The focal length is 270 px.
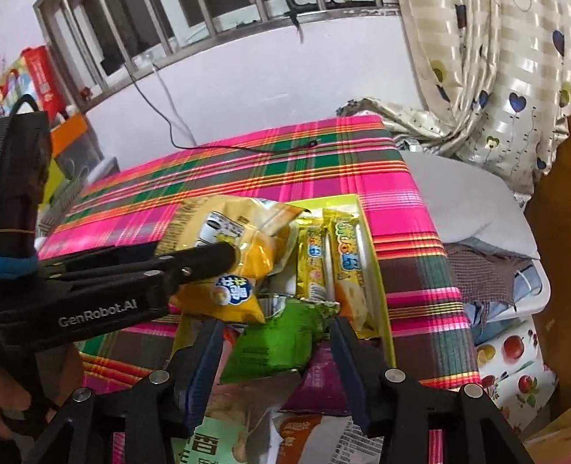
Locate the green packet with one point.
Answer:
(276, 341)

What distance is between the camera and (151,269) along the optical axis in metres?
0.117

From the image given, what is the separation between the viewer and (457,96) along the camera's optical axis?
1.563ft

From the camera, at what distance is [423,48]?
0.440 m

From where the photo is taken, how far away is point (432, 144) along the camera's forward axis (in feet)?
1.990

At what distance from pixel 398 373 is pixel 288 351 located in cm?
7.8

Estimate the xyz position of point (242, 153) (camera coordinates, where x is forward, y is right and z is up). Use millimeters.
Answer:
(473, -76, 142)

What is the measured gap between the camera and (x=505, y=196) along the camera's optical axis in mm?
518

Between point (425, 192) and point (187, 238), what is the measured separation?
53.6cm

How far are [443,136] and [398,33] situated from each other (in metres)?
0.277

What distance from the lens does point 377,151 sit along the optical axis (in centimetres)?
37.9

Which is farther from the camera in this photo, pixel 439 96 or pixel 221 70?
pixel 221 70

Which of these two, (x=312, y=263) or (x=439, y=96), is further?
(x=439, y=96)

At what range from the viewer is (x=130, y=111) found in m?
0.713

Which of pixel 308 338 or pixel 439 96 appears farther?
pixel 439 96

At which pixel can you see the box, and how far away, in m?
(380,297), 0.178 m

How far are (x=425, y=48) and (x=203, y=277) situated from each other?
62.7 cm

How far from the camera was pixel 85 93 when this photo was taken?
69.3 centimetres

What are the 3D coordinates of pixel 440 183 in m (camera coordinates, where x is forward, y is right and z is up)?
(0.547, 0.353, 0.116)
